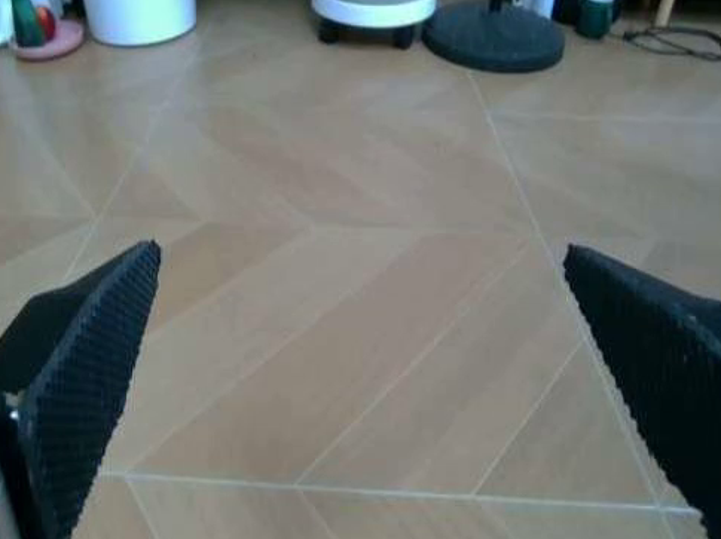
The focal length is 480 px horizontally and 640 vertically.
* **Distance (the point at (589, 377), the point at (526, 284)) (centimeters):** 15.7
* **deeper of the point at (589, 377) and the point at (329, 112):** point at (329, 112)
* **the point at (302, 279) depth estimate (centimeters):** 79.2
* **the point at (526, 284) vs the point at (534, 115) closest:** point at (526, 284)
